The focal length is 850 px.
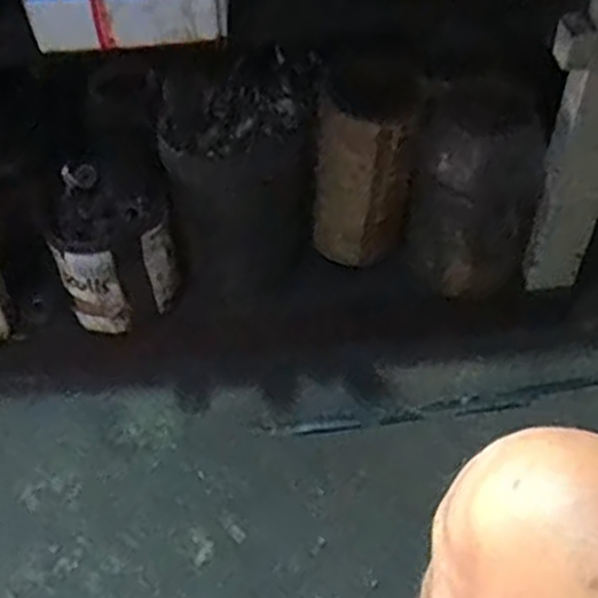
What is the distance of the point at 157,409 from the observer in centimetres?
109.9

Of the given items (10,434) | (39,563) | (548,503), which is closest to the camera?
(548,503)

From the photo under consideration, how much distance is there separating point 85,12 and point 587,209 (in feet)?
1.974

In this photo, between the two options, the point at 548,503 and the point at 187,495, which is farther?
the point at 187,495

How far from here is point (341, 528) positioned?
39.56 inches

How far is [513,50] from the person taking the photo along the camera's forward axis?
978mm

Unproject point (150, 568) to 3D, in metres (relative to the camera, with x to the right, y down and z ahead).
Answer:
(-0.169, 0.307, 0.947)

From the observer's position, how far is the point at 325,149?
1024 millimetres

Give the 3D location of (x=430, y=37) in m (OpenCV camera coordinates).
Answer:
(0.151, -0.302, 1.016)

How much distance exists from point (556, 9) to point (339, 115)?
0.251 m

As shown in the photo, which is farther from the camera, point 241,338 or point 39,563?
point 241,338

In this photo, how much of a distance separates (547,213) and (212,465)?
20.27 inches

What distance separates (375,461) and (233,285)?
0.936 feet

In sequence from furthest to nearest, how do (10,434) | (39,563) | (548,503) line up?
(10,434) > (39,563) > (548,503)

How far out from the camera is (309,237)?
1.113 m

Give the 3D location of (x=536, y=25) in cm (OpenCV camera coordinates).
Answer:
(25.6, -29.3, 94.9)

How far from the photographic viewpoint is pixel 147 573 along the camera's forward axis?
3.098ft

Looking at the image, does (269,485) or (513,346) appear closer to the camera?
(269,485)

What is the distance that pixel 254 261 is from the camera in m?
1.067

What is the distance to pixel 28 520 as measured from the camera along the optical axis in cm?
99.8

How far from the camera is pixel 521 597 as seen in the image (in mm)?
405

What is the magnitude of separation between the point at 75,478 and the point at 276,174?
1.456 ft

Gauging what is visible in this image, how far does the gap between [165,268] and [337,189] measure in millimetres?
232
